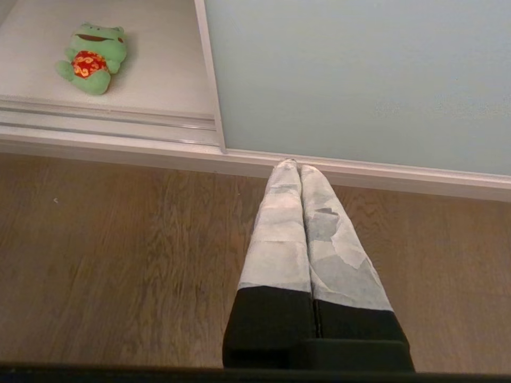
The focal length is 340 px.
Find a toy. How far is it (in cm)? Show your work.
Position in the image: (96, 49)
Edges: (76, 87), (109, 28)
Apparent span = √((109 - 76)² + (87 - 28)²) = 68 px
True span ≈ 15.3 cm
Distance from the camera = focal length × true span / apparent span = 340 × 15.3 / 68 = 76.5 cm
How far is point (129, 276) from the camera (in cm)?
67.0
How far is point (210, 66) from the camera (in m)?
0.510
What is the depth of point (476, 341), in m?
0.648
